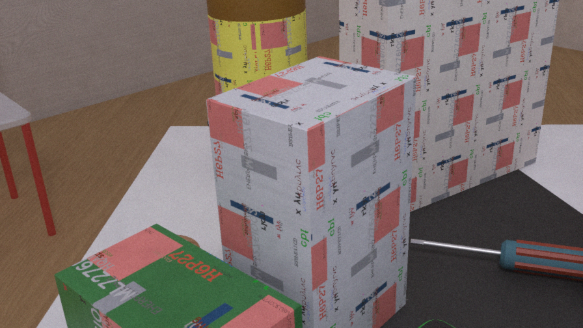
Between the surface at (x=438, y=197) and the box at (x=319, y=187), how far is it?
A) 122 mm B) 570 mm C) 264 mm
-> C)
How far into the scene is the surface at (x=533, y=129), counting from the camera?
A) 591 mm B) 1117 mm
-> A)
How far away does the surface at (x=215, y=122) sit from the point where this was shot?
A) 340 mm B) 2898 mm C) 695 mm D) 1419 mm
-> A)
Please tell me whether the box at (x=319, y=187) or the surface at (x=569, y=129) is farther from the camera.
A) the box at (x=319, y=187) B) the surface at (x=569, y=129)
-> B)
please estimate depth for the surface at (x=438, y=197)
A) 797 mm B) 263 mm C) 551 mm D) 381 mm
-> C)
At what distance from the camera does the surface at (x=254, y=69) appear?
A) 544 mm B) 255 mm C) 1161 mm D) 120 mm
-> A)
distance from camera to the surface at (x=469, y=12)?
A) 490 mm B) 76 mm C) 141 mm D) 263 mm
-> A)
